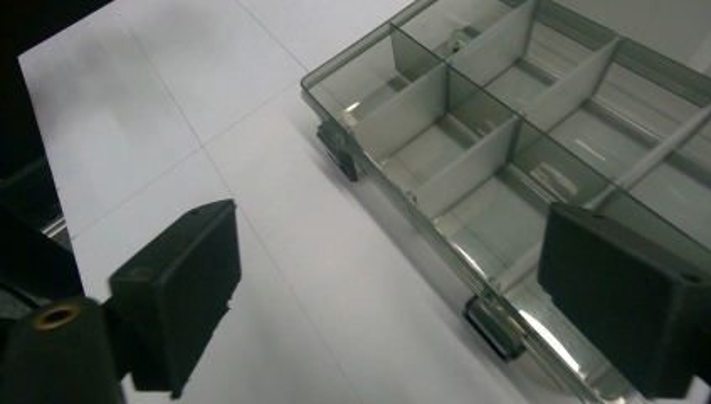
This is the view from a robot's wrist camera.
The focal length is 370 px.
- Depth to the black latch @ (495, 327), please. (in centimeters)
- Around 13.9 centimeters.
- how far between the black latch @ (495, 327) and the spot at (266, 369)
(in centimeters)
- Around 11.1 centimeters.
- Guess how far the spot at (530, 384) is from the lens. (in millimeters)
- The depth is 153 millimeters.
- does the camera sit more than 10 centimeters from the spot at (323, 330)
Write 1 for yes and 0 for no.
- 1
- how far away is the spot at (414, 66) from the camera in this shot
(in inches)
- 8.5 inches from the camera.
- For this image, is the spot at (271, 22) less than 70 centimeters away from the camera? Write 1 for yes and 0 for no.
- 1
